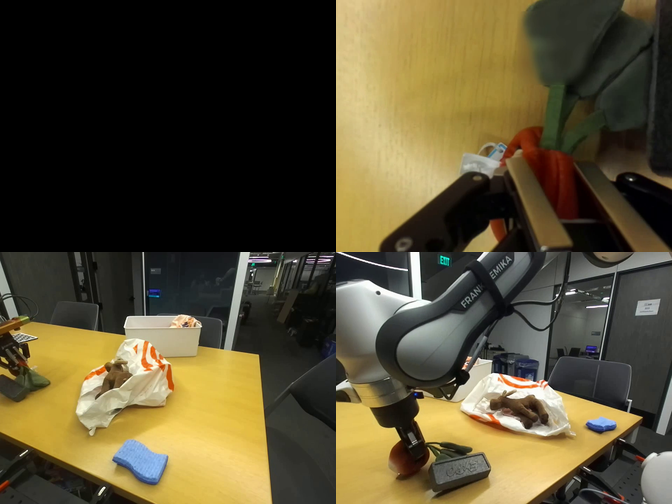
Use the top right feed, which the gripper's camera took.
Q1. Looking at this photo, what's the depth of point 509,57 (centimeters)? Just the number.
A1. 20.6

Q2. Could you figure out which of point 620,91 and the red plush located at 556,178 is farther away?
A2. point 620,91

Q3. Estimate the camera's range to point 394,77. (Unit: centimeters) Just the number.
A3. 21.7

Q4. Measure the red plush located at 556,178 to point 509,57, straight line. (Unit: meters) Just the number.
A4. 0.115

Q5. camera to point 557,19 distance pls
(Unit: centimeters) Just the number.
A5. 15.9

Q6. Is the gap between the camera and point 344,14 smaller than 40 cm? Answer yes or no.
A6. Yes.

